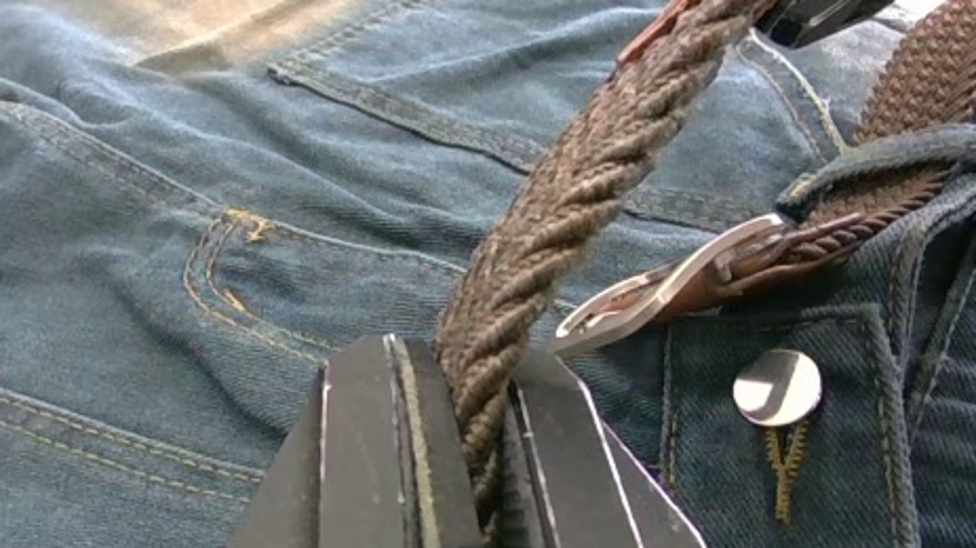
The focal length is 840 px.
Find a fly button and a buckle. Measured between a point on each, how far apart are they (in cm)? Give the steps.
Fly button: pixel (778, 386), depth: about 16.3 cm
Buckle: pixel (694, 283), depth: about 17.5 cm
Offset across the image: about 2.5 cm
Depth offset = 17.5 - 16.3 = 1.2 cm
Straight-line distance = sqrt(offset across the image^2 + depth offset^2) = sqrt(2.5^2 + 1.2^2) = 2.8 cm
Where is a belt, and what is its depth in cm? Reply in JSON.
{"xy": [576, 199], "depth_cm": 7.7}
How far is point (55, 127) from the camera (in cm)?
28.7
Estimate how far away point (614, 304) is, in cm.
19.1
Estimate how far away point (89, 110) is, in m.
0.306
